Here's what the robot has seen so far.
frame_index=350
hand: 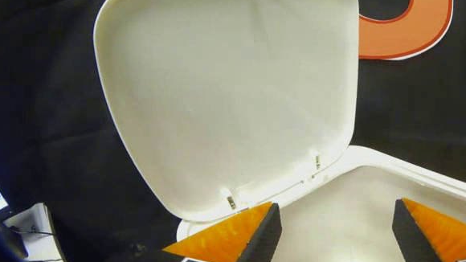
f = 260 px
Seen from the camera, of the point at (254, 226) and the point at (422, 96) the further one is the point at (422, 96).
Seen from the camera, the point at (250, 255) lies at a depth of 10 cm.
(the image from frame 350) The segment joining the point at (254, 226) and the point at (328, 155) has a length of 14 cm.
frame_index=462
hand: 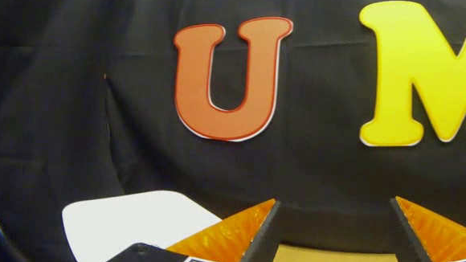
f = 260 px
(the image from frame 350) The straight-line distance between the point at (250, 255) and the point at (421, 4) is 40 cm.
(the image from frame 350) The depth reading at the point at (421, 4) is 25 cm.
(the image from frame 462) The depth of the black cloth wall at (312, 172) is 46 cm.
